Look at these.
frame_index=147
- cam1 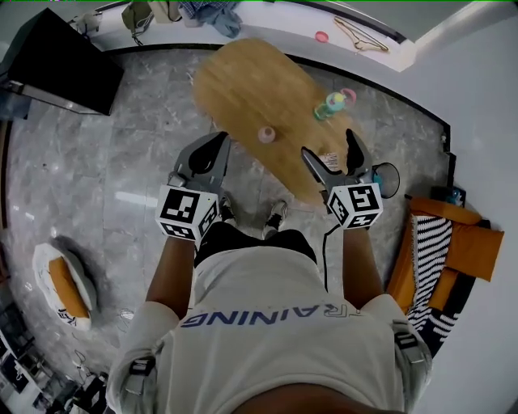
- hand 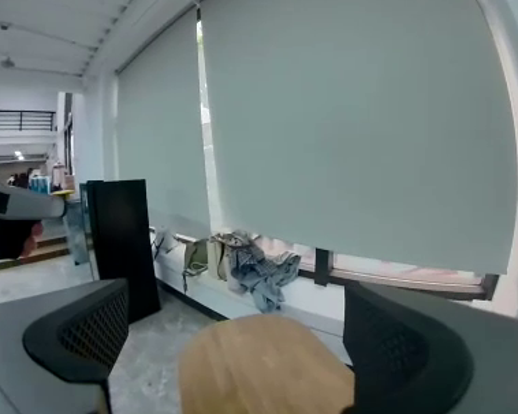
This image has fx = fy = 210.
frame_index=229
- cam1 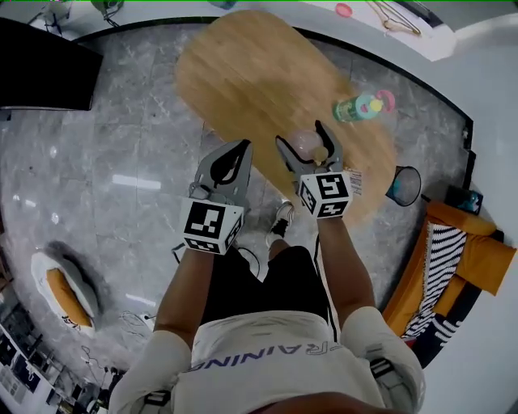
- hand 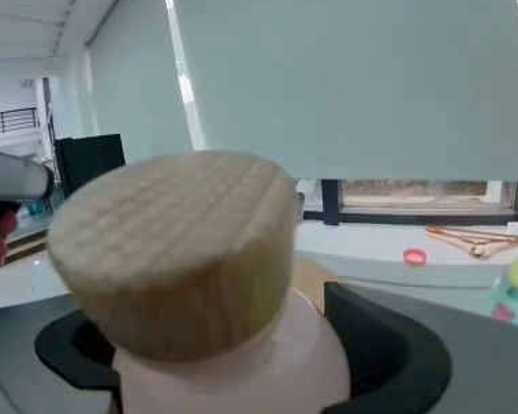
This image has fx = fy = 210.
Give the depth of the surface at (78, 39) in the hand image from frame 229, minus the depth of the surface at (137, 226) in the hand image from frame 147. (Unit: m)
0.25 meters
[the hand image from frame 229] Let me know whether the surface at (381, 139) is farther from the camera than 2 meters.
nope
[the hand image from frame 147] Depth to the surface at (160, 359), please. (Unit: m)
1.03 meters
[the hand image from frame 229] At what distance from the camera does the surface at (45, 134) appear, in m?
4.54 meters
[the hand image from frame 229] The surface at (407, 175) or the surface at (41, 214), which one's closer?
the surface at (407, 175)
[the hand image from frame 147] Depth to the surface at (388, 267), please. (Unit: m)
1.16 meters
